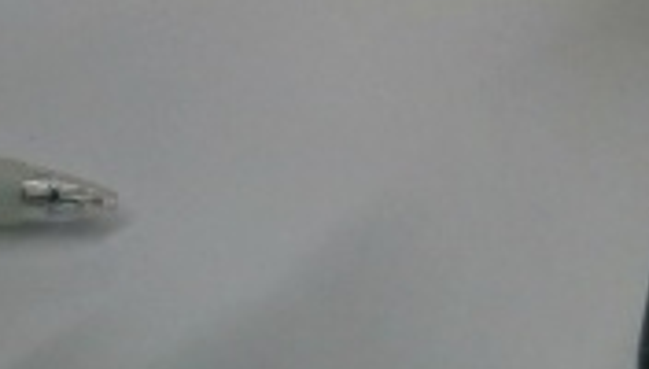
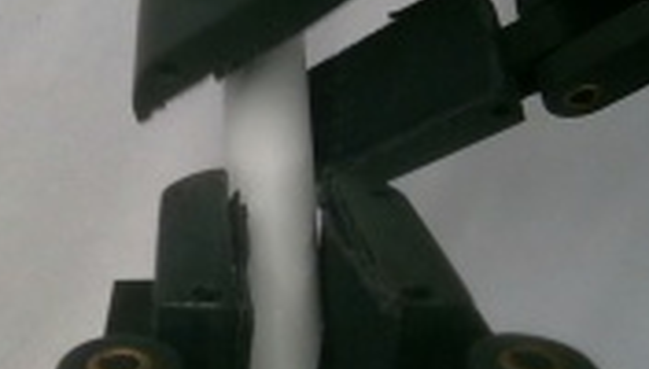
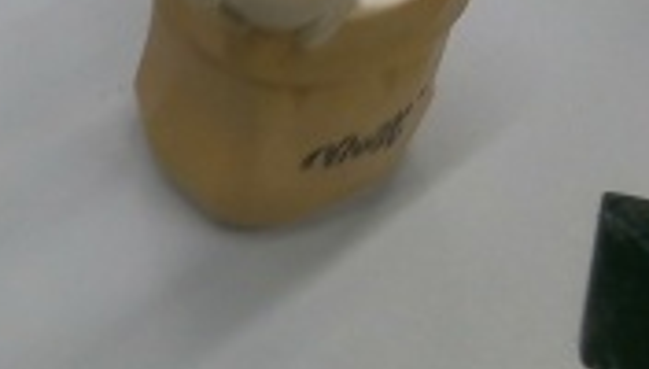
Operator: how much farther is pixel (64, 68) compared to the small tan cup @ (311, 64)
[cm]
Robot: Roughly 7.5 centimeters
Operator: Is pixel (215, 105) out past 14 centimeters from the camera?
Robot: Yes
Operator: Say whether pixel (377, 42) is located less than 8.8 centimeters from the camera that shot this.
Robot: No
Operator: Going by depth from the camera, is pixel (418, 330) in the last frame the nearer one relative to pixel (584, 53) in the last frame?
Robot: Yes
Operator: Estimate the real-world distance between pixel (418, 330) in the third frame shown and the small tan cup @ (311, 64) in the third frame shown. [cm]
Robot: Roughly 8.3 centimeters
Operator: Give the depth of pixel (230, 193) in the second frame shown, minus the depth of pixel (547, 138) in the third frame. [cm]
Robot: -17.8 centimeters
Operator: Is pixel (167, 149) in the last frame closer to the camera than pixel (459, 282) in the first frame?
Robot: No
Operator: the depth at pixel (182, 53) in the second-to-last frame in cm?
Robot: Roughly 8.6 centimeters
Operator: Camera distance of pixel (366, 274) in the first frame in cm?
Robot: Roughly 14.7 centimeters
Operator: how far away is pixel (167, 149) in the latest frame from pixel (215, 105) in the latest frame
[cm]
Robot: Roughly 2.7 centimeters
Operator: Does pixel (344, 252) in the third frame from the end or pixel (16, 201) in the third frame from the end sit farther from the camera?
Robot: Pixel (344, 252) in the third frame from the end
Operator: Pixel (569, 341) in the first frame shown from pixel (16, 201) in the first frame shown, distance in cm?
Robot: Roughly 10.0 centimeters
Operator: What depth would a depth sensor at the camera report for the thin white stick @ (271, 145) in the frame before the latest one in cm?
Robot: Roughly 9.5 centimeters
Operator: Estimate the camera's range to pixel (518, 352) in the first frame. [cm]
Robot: Roughly 14.6 centimeters
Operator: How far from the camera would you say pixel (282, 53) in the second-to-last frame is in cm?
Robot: Roughly 10.2 centimeters
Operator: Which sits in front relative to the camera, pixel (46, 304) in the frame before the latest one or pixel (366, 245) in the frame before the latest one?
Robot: Pixel (366, 245) in the frame before the latest one
